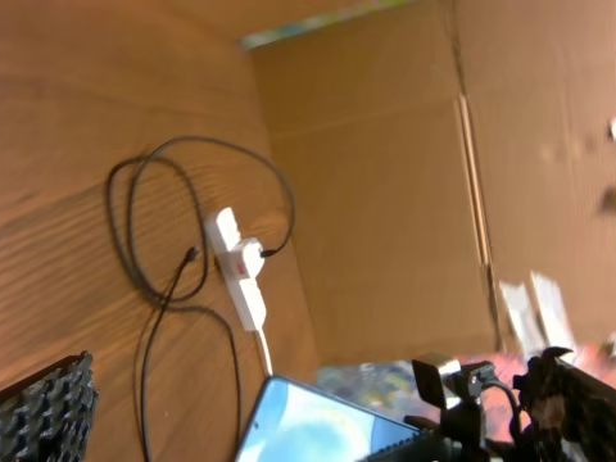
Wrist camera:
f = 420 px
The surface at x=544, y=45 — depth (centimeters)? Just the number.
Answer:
85.4
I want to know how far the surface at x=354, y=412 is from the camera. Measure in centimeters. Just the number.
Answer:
33.6
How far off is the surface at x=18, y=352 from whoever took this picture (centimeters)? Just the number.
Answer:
30.1
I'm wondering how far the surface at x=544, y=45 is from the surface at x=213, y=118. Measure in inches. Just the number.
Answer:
27.0
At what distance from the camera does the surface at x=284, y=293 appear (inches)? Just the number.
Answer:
35.7
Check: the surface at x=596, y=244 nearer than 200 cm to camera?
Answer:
Yes.
